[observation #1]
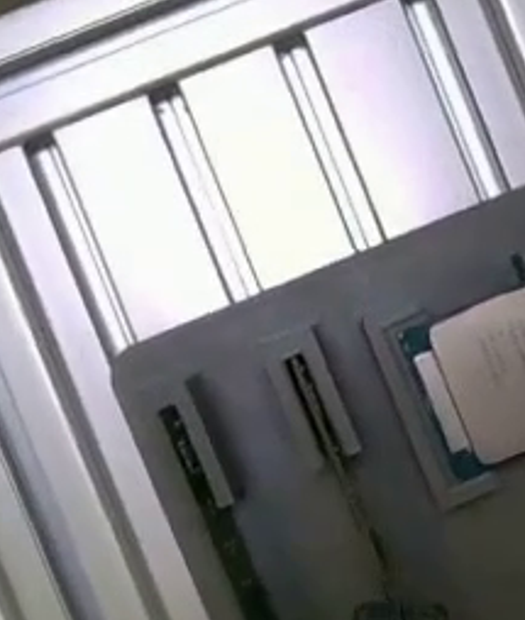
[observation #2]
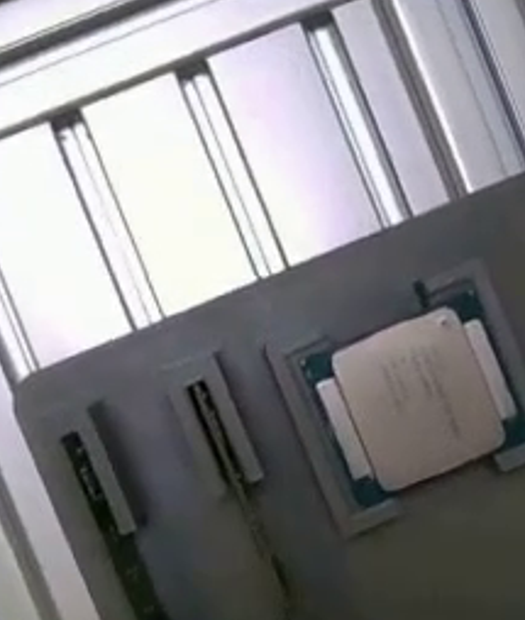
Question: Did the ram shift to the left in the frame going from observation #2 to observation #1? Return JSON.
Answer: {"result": "no"}

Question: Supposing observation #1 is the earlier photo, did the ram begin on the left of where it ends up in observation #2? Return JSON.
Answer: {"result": "no"}

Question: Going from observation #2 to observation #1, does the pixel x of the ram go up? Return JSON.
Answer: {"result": "yes"}

